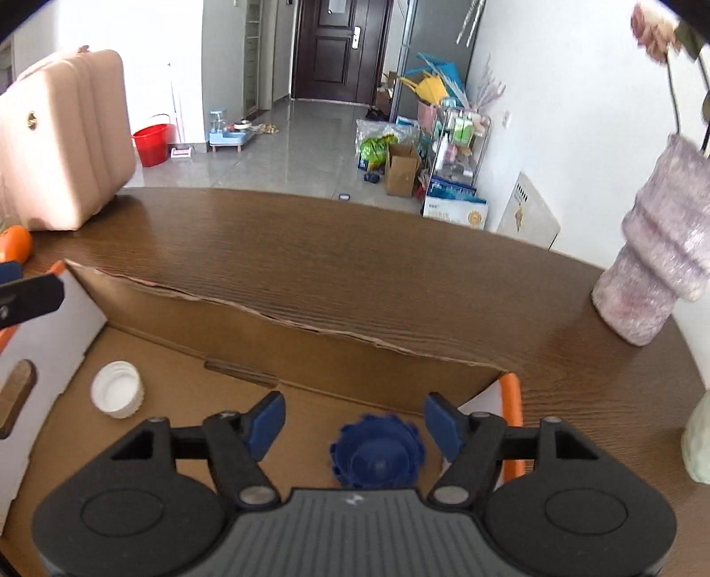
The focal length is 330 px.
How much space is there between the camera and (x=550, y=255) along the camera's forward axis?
1.259ft

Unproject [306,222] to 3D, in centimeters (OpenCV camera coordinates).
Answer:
(-5.5, -10.9, 35.2)

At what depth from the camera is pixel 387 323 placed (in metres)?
0.27

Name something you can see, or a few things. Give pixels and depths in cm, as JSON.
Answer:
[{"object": "brown counter", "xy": [356, 249], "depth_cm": 33.0}, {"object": "white ribbed cap", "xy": [118, 394], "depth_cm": 17.7}, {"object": "cardboard box", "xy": [311, 349], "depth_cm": 18.7}, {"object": "blue gear-edged cap", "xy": [376, 456], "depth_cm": 17.6}]

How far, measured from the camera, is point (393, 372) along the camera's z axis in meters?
0.19

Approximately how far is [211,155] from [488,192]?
7.036 feet

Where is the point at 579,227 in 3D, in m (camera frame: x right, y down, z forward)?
(0.612, -0.257, 0.727)

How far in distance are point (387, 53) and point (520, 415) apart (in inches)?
176.90

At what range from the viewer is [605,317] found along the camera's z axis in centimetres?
31.3

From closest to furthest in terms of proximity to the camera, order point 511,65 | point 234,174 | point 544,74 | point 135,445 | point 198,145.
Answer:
point 135,445
point 544,74
point 511,65
point 234,174
point 198,145

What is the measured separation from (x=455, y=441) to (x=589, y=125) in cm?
103.8

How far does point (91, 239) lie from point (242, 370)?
29.3 cm

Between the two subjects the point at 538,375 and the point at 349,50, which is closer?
the point at 538,375

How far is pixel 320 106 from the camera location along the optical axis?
3.50m

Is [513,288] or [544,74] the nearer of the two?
[513,288]

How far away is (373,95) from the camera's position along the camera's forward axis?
3.58 metres

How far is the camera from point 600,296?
32.4 cm

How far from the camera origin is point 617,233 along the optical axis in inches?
22.35
